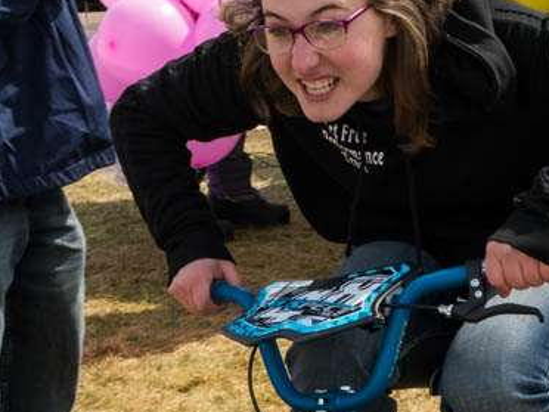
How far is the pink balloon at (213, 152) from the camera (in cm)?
621.5
